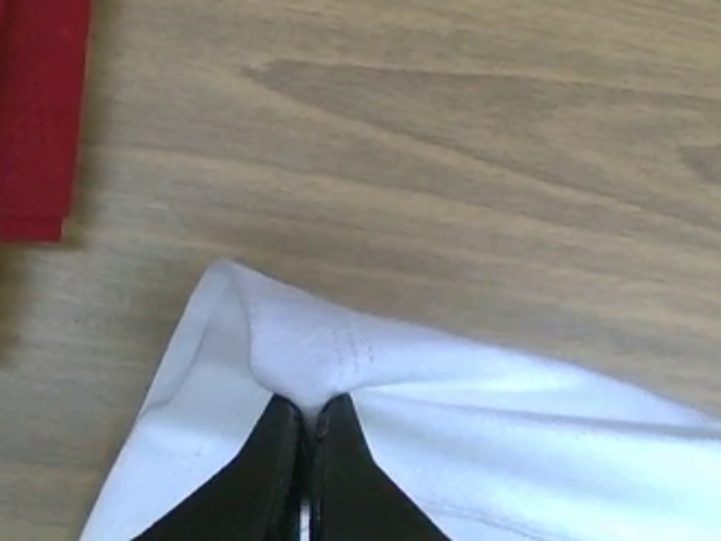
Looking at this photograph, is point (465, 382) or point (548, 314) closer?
point (465, 382)

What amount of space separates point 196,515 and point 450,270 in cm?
14.6

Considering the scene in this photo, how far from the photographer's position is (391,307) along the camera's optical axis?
22.4cm

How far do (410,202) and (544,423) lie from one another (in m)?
0.066

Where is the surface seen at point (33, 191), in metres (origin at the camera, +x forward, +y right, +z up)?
(0.180, -0.069, 0.017)

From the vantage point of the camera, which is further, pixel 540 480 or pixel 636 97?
pixel 636 97

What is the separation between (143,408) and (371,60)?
107 mm

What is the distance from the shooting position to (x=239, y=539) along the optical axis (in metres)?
0.083

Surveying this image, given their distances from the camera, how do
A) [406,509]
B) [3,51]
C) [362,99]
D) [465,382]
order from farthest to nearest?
[362,99] → [465,382] → [3,51] → [406,509]

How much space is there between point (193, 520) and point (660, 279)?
0.182 metres

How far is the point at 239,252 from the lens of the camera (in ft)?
0.713

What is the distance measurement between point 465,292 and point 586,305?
0.034 metres

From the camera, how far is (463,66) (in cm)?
23.1

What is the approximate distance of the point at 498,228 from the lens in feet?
0.757

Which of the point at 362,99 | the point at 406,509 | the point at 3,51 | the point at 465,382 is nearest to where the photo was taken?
the point at 406,509

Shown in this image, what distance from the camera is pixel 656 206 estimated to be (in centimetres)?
24.0

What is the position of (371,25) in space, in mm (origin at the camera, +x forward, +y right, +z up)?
(227, 3, 64)

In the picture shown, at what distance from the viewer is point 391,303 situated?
0.735 ft

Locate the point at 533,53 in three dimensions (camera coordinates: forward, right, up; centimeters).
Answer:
(23.5, 4.7, 5.9)

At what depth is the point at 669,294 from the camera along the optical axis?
239mm

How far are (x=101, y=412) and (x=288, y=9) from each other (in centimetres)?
11.2

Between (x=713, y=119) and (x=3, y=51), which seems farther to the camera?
(x=713, y=119)

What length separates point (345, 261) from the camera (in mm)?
222
